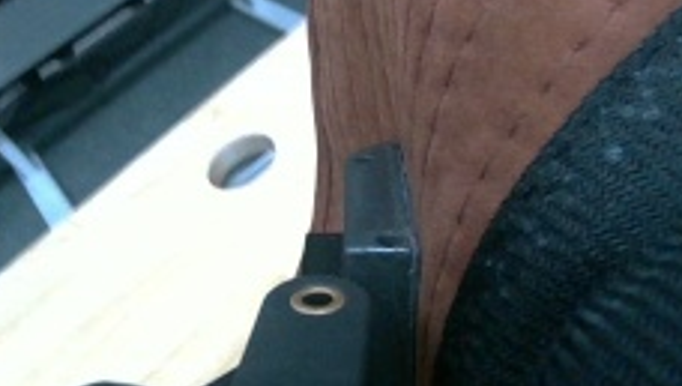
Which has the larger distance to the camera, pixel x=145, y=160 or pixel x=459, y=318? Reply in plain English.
The more distant is pixel x=145, y=160.

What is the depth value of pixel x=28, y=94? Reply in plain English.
I'd say 196.4 cm.

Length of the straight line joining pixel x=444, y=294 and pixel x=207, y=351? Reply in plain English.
That's roughly 28.1 cm.

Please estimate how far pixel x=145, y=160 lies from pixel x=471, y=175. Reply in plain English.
About 43.1 cm apart.

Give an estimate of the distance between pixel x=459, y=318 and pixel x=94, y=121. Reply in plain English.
I get 180.2 cm.

